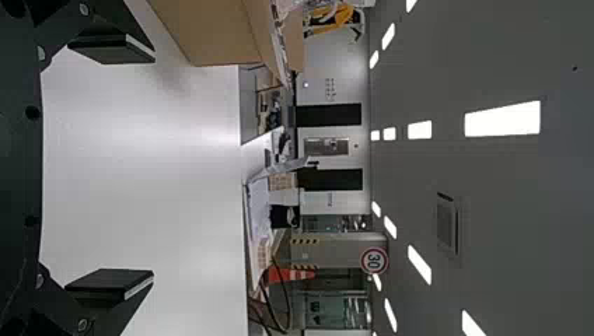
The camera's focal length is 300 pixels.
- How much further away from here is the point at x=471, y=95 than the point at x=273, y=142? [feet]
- Approximately 5.3 ft.
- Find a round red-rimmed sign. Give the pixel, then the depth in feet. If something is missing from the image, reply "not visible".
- x=374, y=259, 17.0 ft
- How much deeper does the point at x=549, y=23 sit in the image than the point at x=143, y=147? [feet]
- Approximately 5.9 ft.
